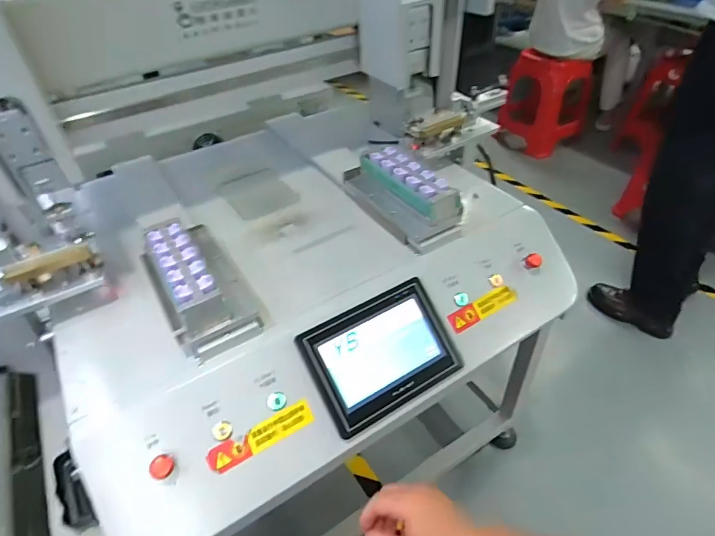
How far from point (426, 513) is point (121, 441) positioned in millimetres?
337

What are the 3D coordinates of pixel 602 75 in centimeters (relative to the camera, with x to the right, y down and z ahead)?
(134.6, -105.8, 245.8)

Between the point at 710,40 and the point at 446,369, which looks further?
the point at 710,40

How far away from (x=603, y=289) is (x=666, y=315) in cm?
21.9

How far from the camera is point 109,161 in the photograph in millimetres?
956

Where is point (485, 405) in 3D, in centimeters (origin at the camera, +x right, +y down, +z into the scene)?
(34.0, 36.6, 118.8)

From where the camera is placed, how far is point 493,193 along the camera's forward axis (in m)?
0.783

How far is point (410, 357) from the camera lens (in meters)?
0.796

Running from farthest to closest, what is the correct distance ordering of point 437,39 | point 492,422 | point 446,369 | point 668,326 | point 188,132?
point 668,326 > point 492,422 > point 188,132 > point 437,39 > point 446,369

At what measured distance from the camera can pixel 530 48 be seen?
7.294 feet

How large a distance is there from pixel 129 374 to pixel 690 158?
1.392 m

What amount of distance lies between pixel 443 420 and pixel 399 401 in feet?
2.184

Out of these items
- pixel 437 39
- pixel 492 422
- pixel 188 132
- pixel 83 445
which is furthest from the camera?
pixel 492 422

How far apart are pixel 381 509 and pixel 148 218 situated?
57.2cm

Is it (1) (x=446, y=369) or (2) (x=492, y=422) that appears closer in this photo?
(1) (x=446, y=369)

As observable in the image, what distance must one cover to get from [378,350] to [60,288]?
0.501 m

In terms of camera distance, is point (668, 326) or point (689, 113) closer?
point (689, 113)

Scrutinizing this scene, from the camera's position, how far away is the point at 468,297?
0.665m

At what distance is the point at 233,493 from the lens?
20.08 inches

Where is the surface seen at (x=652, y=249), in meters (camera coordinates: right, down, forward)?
(0.914, -0.057, 1.387)

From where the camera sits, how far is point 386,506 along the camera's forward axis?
460mm

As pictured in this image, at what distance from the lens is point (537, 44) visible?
214.9cm

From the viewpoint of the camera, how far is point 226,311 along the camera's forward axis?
546 millimetres
